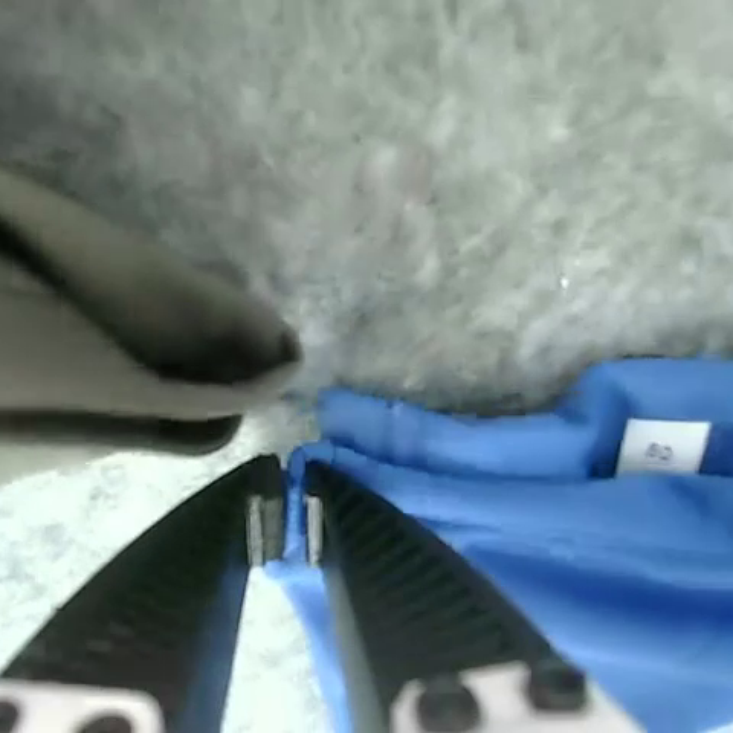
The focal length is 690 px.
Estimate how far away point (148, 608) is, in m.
0.091
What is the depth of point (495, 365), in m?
0.127
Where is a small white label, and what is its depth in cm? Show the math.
Location: (657, 446)
Edges: (621, 446), (704, 449)
Apparent size = sqrt((704 - 621)^2 + (449 - 446)^2) = 83 px
Physical size: about 1.6 cm
Distance from the camera = focal length * physical size / apparent size = 690 * 1.6 / 83 = 13.3 cm
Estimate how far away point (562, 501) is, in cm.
13.2
